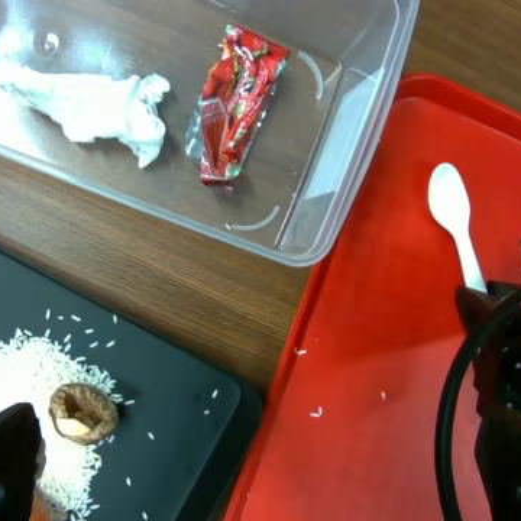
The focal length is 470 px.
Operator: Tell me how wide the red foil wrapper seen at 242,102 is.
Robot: 4.5 cm wide.
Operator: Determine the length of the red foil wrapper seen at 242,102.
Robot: Maybe 11.0 cm.
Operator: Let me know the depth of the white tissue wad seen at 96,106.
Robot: It's 30.0 cm away.
